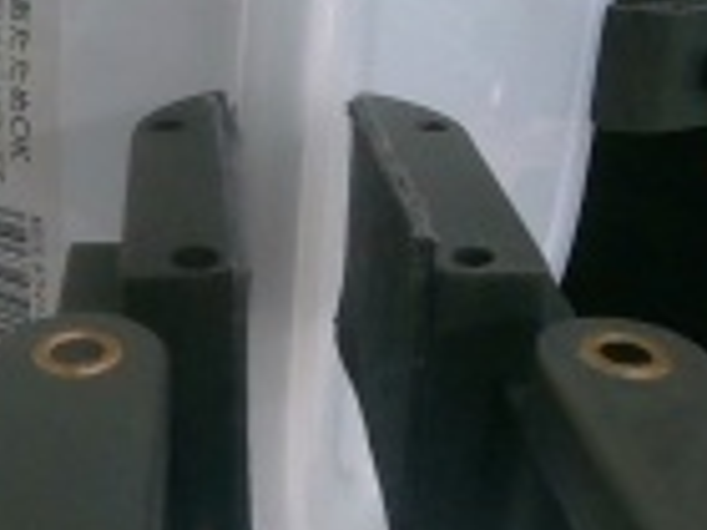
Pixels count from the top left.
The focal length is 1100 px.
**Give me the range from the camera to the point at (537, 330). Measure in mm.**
Around 86 millimeters.

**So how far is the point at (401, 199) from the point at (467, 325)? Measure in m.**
They're about 0.015 meters apart.

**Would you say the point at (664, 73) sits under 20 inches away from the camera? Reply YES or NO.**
YES

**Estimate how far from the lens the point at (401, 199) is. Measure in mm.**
Close to 96 millimeters.

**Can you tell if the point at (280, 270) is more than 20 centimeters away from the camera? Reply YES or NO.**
NO

